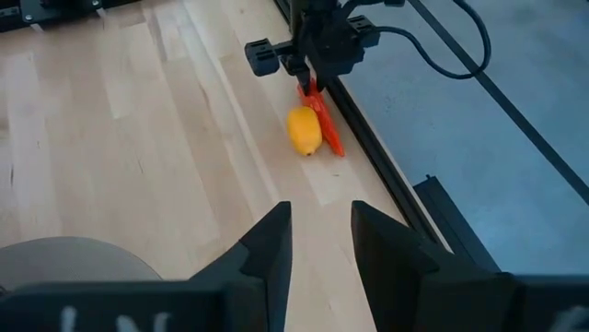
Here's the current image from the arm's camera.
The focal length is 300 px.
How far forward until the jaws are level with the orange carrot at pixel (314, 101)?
Approximately 368 mm.
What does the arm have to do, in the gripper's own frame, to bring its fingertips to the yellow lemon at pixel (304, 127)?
Right 4 mm, then down 44 mm, then forward 320 mm.
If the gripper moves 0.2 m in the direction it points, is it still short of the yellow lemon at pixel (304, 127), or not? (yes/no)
Yes.
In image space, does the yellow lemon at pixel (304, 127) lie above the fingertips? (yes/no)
Yes.
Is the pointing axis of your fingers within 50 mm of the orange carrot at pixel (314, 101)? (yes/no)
Yes.
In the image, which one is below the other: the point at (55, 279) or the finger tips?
The point at (55, 279).
